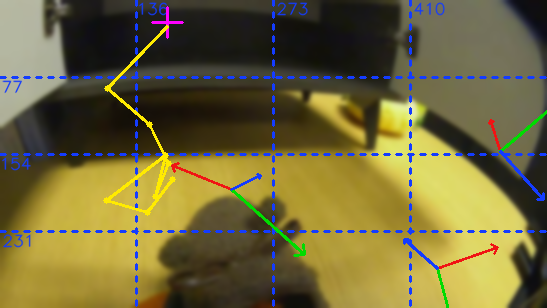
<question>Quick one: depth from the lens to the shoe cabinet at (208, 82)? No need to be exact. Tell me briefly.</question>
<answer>Its depth is about 25 centimetres.</answer>
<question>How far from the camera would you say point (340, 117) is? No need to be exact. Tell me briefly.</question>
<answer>About 56 centimetres from the camera.</answer>
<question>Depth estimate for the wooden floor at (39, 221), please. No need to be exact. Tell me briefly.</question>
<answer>Approximately 16 centimetres.</answer>
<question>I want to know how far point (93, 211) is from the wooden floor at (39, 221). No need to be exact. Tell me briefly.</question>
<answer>Close to 7 centimetres.</answer>
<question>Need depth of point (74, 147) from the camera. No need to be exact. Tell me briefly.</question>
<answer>Around 25 centimetres.</answer>
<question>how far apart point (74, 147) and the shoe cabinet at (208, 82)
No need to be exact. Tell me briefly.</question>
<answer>About 20 centimetres, straight-line.</answer>
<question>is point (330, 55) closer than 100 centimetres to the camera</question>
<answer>Yep.</answer>
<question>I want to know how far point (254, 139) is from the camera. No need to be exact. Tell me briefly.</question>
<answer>About 39 centimetres from the camera.</answer>
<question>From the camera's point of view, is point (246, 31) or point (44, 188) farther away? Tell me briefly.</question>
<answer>Point (246, 31) is the farther one.</answer>
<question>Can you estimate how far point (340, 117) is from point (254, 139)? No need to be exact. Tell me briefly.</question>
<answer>Best guess: 26 centimetres.</answer>
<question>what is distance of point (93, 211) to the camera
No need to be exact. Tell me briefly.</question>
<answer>Point (93, 211) sits about 20 centimetres away.</answer>
